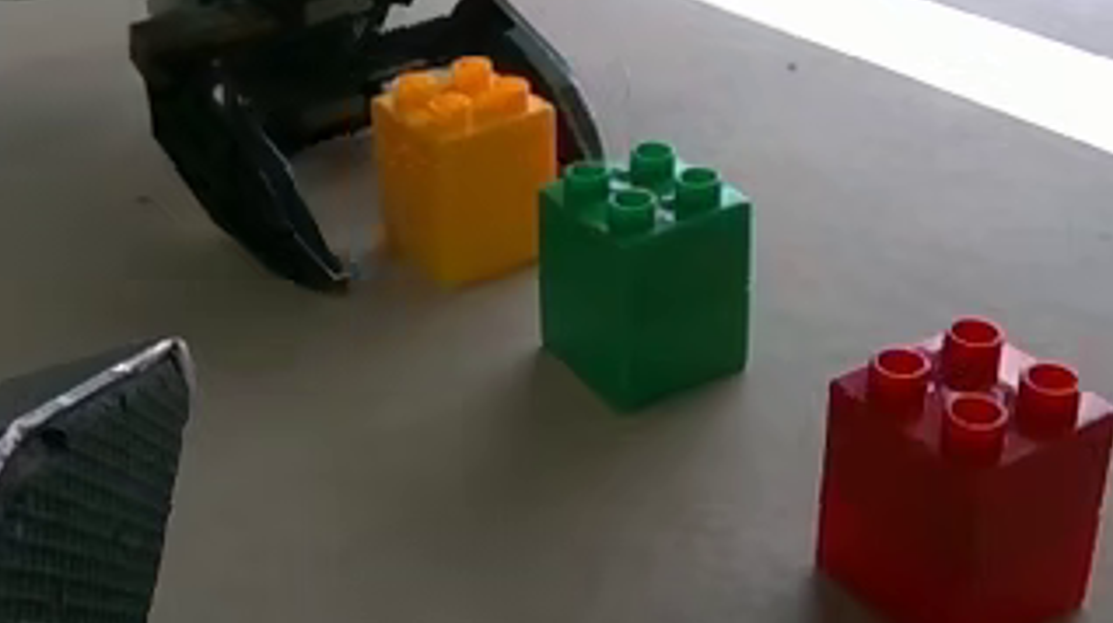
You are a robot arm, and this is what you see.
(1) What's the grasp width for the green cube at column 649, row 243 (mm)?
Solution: 42
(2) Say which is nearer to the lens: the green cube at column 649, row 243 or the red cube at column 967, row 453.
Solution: red cube
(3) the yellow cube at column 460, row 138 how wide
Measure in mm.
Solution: 40
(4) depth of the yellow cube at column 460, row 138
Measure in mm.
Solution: 304
